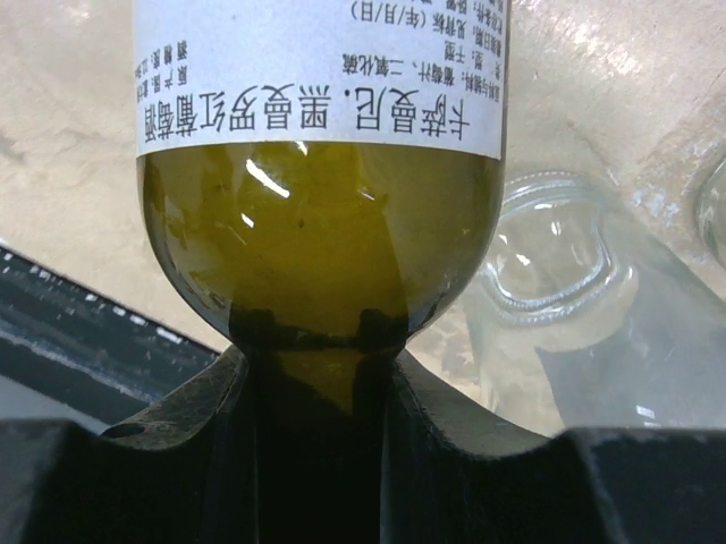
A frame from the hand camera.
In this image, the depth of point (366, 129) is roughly 2.9 inches.
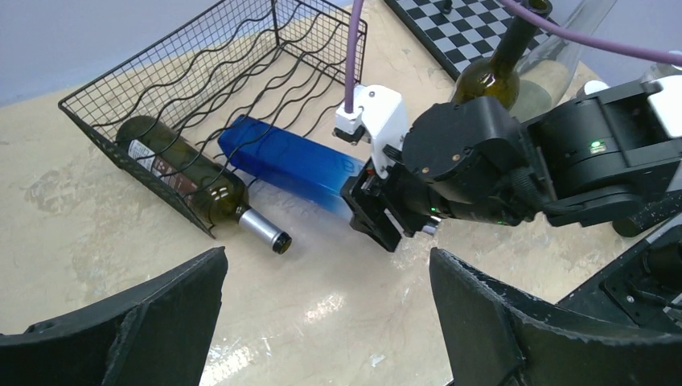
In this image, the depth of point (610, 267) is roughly 20.4 inches.
